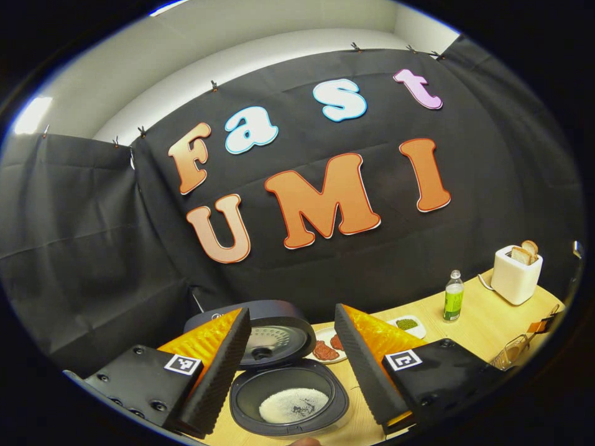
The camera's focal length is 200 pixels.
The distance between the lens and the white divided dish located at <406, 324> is 52 centimeters.
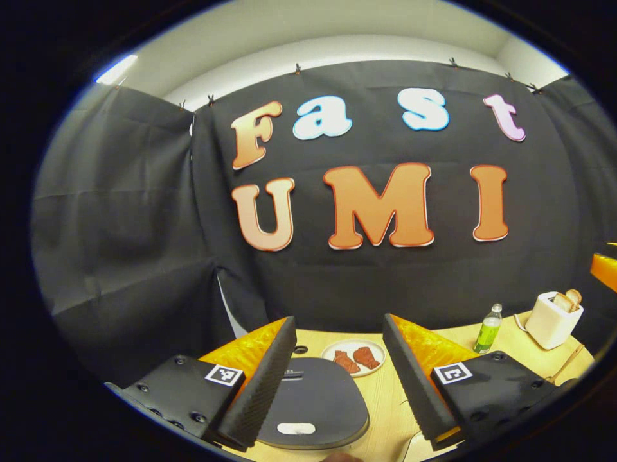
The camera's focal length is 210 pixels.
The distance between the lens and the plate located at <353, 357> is 53 centimeters.
